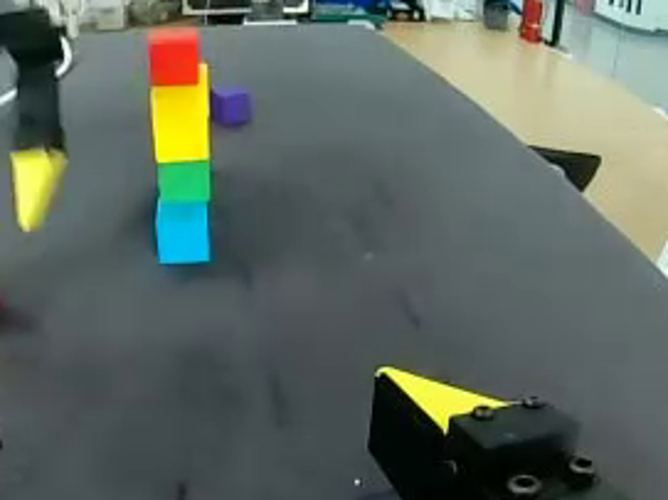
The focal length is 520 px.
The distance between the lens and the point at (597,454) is 21.9 cm.
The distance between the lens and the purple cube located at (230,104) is 45.4 cm.
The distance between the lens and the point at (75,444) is 19.3 cm.
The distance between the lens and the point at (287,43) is 71.3 cm.
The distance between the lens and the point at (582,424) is 23.3 cm.
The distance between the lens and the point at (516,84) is 309.9 cm.
